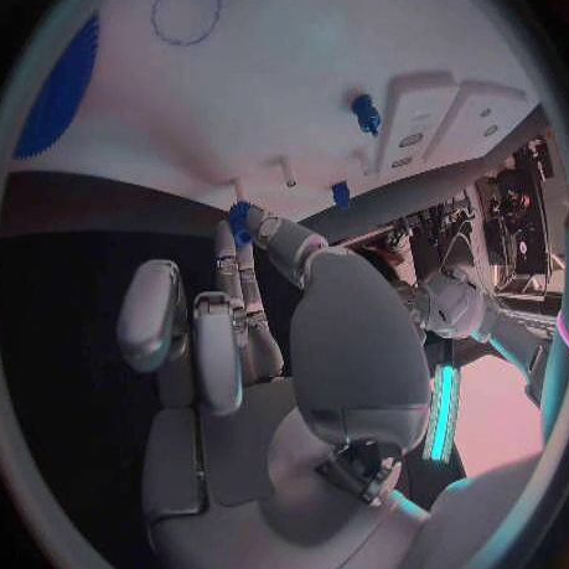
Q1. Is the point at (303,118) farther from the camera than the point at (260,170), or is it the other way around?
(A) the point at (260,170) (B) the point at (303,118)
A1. (A) the point at (260,170)

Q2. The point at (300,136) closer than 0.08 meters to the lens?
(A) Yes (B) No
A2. (B) No

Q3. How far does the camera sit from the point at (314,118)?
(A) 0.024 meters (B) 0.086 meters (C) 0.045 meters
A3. (B) 0.086 meters

